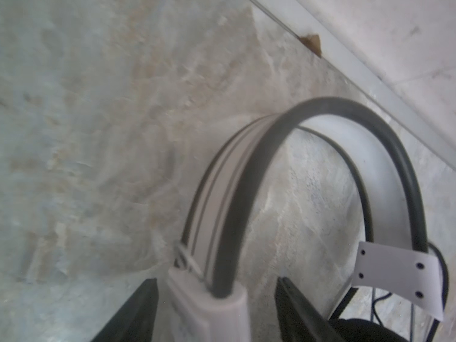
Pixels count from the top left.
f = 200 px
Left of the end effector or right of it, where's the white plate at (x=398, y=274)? right
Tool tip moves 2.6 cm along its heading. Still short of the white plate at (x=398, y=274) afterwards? no
